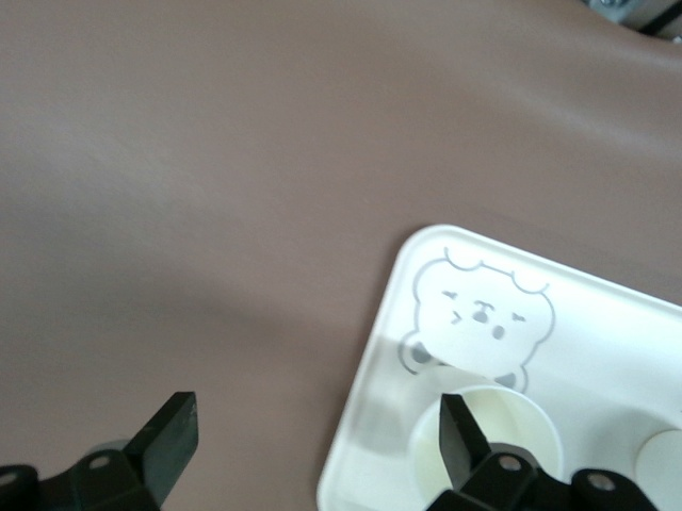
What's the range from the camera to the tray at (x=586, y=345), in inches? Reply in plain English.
Approximately 11.2 inches.
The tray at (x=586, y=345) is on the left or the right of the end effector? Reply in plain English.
It's right for the tray at (x=586, y=345).
